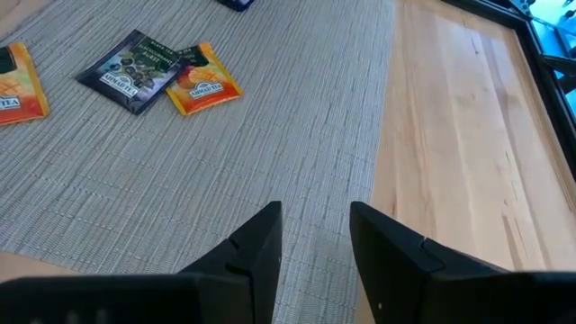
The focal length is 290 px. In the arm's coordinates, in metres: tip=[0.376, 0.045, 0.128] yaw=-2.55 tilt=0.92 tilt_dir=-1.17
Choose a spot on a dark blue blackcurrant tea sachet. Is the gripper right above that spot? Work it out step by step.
Dark blue blackcurrant tea sachet: at (132, 75)
Going straight down, the gripper lands at: (264, 276)
Gap right in the image: about -0.136 m
Gap up in the image: about 0.166 m
Image right, in the arm's axes = (cos(yaw), sin(yaw)) = (cos(-2.55), sin(-2.55)) = (-0.830, -0.558)
Image up, in the arm's axes = (-sin(yaw), cos(yaw)) = (0.558, -0.830)
Move = gap right * image right + gap up * image up = -0.136 * (-0.830, -0.558) + 0.166 * (0.558, -0.830) = (0.206, -0.062) m
Goal = tip + move = (0.376, 0.045) + (0.206, -0.062) = (0.582, -0.017) m
Distance to move = sqrt(0.206^2 + (-0.062)^2) = 0.215 m
Lined up (within 0.02 m)? 0.215 >= 0.02, so no
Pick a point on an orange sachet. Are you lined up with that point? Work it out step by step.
Orange sachet: at (22, 98)
Going straight down, the gripper lands at: (264, 276)
Gap right in the image: about -0.203 m
Gap up in the image: about 0.119 m
Image right, in the arm's axes = (cos(yaw), sin(yaw)) = (cos(-2.55), sin(-2.55)) = (-0.830, -0.558)
Image up, in the arm's axes = (-sin(yaw), cos(yaw)) = (0.558, -0.830)
Move = gap right * image right + gap up * image up = -0.203 * (-0.830, -0.558) + 0.119 * (0.558, -0.830) = (0.235, 0.015) m
Goal = tip + move = (0.376, 0.045) + (0.235, 0.015) = (0.611, 0.060) m
Distance to move = sqrt(0.235^2 + 0.015^2) = 0.235 m
Lined up (within 0.02 m)? 0.235 >= 0.02, so no
